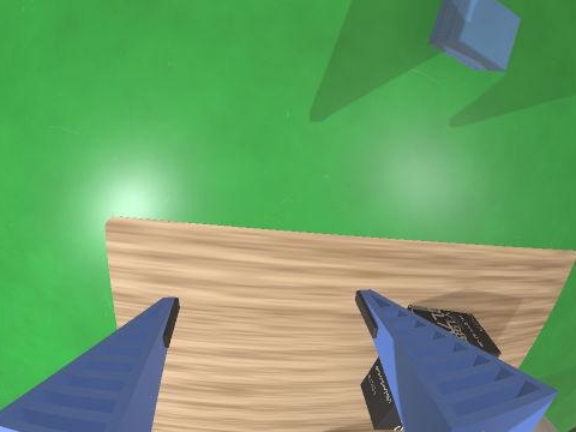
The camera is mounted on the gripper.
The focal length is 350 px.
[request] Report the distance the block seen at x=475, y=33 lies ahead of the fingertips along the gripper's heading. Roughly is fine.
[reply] 3 inches
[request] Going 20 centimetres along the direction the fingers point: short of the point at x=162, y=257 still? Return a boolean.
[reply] false
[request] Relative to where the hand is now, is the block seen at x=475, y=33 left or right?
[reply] right
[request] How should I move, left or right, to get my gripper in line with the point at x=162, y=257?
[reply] left
